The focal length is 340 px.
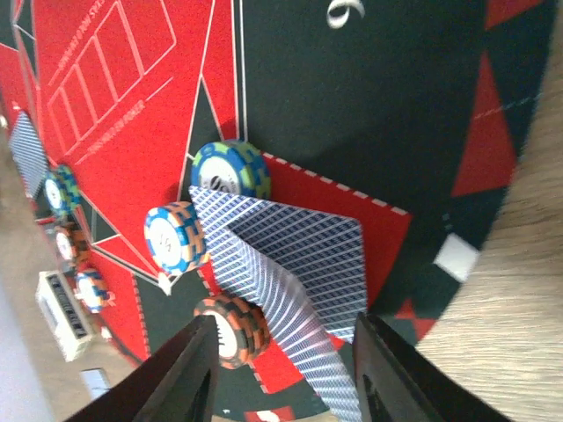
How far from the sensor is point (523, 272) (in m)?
0.100

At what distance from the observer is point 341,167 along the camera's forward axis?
129mm

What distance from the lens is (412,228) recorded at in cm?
11.8

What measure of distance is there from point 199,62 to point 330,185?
0.293 ft

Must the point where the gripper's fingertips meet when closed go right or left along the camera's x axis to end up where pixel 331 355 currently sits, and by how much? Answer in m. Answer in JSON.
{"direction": "right", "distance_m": 0.018}

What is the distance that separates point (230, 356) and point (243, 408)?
0.062m

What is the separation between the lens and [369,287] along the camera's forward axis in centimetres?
13.4

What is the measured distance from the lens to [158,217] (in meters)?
0.188

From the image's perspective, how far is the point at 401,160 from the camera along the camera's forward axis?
11.4 cm

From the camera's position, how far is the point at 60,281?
38.4 cm

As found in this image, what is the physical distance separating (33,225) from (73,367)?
0.204 m

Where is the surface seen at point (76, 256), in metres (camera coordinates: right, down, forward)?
(-0.183, 0.041, 0.307)

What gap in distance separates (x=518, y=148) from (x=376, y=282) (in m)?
0.066

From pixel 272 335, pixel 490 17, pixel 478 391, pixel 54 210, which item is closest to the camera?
pixel 490 17

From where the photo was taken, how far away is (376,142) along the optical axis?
11.9 centimetres

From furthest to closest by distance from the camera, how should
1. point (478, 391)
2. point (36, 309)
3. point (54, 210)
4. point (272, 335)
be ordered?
point (36, 309), point (54, 210), point (272, 335), point (478, 391)

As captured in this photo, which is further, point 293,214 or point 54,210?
point 54,210

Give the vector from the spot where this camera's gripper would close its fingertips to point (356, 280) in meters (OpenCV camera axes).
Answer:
(0.027, -0.009, 0.033)

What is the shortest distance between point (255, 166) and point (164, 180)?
8.5 centimetres

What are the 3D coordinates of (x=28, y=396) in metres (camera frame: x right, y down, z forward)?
(-0.498, 0.367, 0.674)

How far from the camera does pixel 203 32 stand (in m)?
0.157

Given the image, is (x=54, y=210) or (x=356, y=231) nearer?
(x=356, y=231)

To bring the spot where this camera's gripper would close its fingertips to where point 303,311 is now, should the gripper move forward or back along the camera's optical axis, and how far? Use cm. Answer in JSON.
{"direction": "forward", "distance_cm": 4.2}

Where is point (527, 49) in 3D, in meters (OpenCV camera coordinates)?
(0.064, -0.041, 0.087)

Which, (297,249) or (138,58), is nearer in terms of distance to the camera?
(297,249)

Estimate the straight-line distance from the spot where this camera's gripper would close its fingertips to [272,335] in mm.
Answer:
89

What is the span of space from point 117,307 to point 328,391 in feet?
0.769
